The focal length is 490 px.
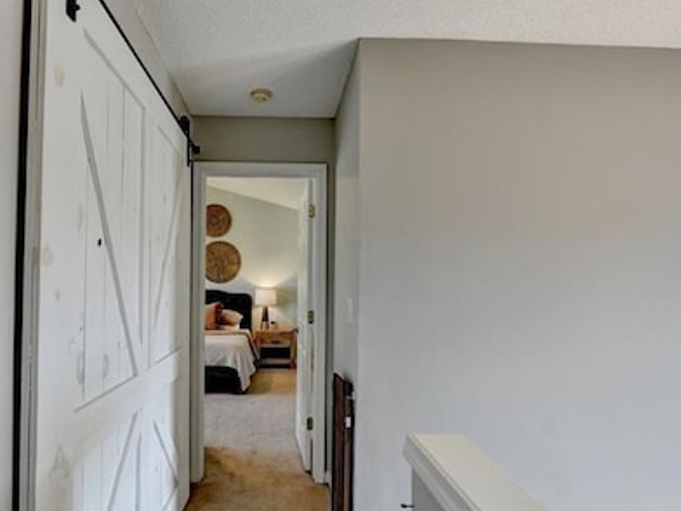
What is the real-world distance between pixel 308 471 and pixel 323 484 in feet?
0.68

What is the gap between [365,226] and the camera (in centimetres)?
215

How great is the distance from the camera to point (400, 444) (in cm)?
210

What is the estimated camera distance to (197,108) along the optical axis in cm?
298

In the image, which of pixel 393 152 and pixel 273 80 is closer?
pixel 393 152

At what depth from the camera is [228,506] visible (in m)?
2.66

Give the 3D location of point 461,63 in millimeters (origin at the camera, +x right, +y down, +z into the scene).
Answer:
(528, -844, 2264)

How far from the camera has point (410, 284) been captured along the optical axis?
2.16m

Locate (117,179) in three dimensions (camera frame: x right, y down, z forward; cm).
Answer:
(-75, -25, 160)

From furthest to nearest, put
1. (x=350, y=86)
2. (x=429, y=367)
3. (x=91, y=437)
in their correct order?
1. (x=350, y=86)
2. (x=429, y=367)
3. (x=91, y=437)

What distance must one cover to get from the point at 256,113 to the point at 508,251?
178cm

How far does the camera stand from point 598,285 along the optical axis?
7.38 ft

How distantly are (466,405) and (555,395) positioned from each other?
0.40 m

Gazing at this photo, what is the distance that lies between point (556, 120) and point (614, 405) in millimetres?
1299

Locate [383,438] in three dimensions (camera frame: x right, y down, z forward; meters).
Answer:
(0.18, 0.80, 2.09)

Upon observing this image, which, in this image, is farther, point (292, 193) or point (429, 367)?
point (292, 193)

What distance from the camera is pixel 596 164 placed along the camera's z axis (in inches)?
90.3

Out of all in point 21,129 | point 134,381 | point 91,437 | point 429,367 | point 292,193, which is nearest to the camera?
point 21,129

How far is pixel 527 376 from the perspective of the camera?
2.18m

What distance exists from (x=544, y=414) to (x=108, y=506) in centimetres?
180

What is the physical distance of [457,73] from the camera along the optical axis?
226cm

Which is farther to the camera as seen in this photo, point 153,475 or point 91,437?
point 153,475

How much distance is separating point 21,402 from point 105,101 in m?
0.92
